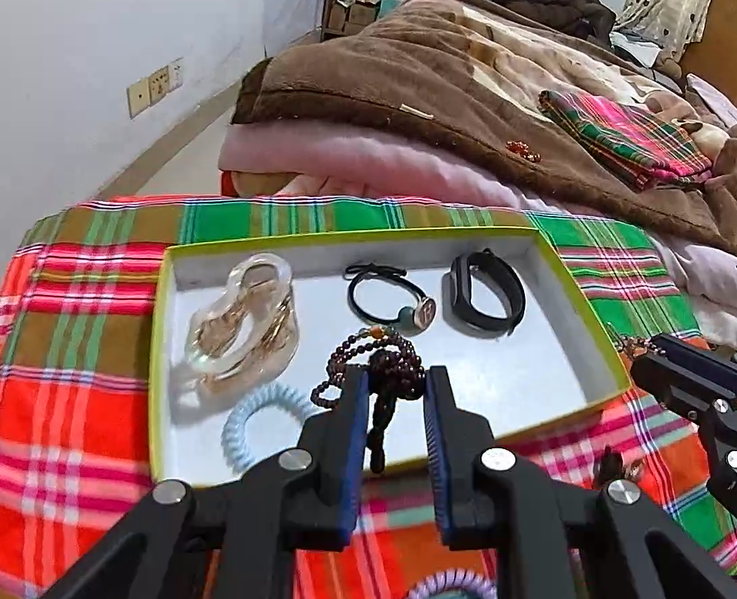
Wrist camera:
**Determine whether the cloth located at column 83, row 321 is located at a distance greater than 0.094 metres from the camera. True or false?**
True

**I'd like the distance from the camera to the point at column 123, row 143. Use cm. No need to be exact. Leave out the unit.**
92

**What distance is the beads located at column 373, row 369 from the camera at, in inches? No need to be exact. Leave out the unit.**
5

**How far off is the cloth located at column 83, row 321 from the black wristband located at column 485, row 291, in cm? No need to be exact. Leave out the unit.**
29

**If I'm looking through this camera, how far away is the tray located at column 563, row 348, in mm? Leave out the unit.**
279

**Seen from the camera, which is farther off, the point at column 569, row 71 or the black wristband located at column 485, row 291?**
point at column 569, row 71

